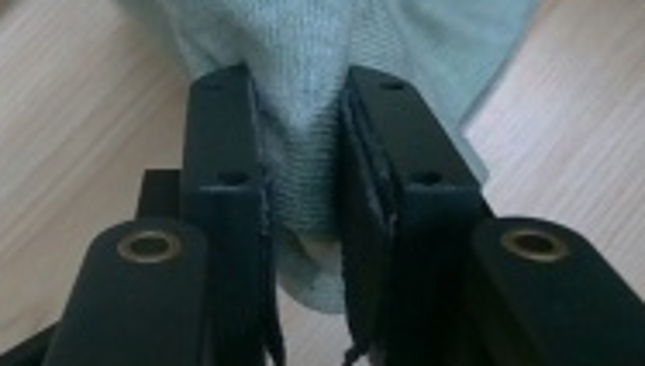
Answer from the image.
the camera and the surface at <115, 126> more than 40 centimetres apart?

No

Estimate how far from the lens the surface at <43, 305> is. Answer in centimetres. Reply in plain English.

The z-distance from the camera to the surface at <43, 305> is 15.4 centimetres.

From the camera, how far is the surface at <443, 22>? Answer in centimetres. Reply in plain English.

The distance from the camera to the surface at <443, 22> is 16.6 centimetres.

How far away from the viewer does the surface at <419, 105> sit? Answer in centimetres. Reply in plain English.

From where the picture was taken, the surface at <419, 105> is about 9.9 centimetres away.

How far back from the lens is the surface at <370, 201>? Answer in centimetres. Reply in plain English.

Relative to the camera, the surface at <370, 201> sits at a depth of 8.7 centimetres.

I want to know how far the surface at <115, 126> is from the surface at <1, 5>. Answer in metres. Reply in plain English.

The actual distance between the surface at <115, 126> and the surface at <1, 5> is close to 0.036 metres.

